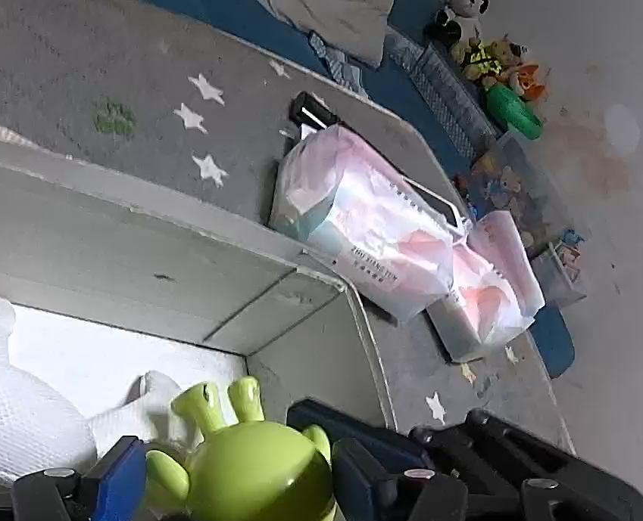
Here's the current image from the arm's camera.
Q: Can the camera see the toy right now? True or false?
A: True
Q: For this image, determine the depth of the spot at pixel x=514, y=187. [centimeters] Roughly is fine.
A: 187 centimetres
